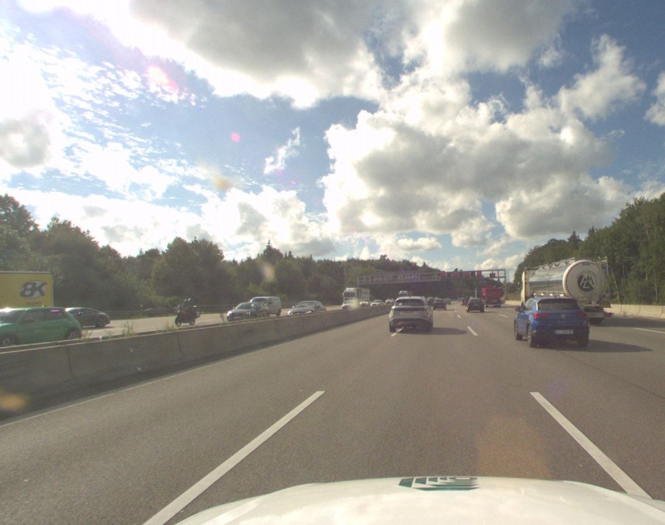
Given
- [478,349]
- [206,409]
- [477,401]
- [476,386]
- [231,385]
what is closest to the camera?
[477,401]

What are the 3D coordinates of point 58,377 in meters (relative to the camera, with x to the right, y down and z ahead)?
(-4.42, 1.95, 9.05)

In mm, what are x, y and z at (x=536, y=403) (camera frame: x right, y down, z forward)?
(2900, 1975, 6228)

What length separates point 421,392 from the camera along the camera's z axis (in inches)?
292

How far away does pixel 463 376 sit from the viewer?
879cm

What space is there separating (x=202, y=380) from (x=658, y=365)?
9259mm

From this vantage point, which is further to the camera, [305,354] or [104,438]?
[305,354]

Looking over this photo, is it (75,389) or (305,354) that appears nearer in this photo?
(75,389)

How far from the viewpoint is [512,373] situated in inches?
349

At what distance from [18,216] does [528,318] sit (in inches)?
2659

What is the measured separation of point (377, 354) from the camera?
13.0 m

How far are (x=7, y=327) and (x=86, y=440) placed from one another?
12.9 metres

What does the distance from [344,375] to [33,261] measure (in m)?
48.8

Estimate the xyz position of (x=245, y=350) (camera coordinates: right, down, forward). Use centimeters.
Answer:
(-249, 272, 1548)

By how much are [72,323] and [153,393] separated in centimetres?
1211

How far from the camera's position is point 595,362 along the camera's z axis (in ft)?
32.0

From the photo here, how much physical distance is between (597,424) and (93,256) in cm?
6078

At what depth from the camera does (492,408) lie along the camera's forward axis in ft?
20.2

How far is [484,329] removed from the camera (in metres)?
21.4

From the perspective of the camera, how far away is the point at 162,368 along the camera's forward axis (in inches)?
458

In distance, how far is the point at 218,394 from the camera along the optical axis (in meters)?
8.31

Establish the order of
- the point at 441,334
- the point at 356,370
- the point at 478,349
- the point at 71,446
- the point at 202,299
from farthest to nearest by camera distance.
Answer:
the point at 202,299 → the point at 441,334 → the point at 478,349 → the point at 356,370 → the point at 71,446
